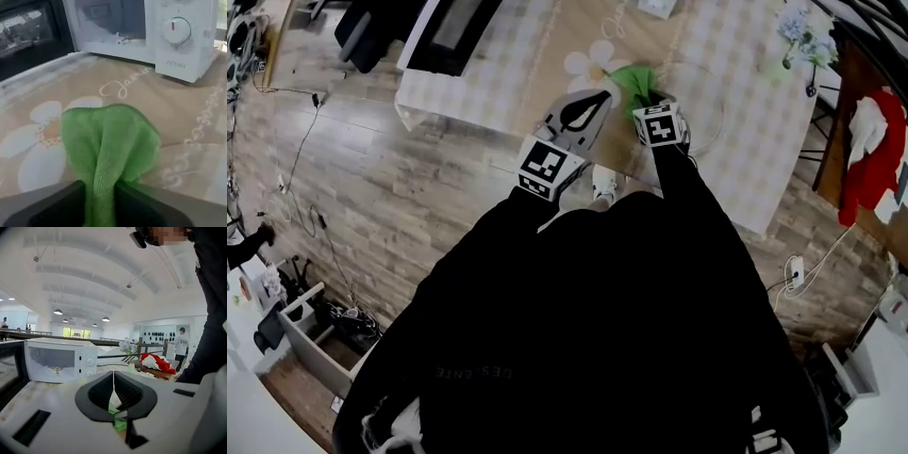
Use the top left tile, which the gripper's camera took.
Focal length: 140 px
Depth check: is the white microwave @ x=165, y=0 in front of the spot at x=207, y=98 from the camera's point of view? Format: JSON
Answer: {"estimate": true}
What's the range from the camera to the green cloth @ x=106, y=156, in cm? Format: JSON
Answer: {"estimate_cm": 10.3}
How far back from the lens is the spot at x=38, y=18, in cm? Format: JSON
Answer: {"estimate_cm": 34.8}
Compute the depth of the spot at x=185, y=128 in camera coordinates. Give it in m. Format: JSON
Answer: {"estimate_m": 0.168}
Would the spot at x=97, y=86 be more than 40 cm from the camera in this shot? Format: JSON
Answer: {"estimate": false}
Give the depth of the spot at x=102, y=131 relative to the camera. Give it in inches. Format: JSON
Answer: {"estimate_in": 4.4}
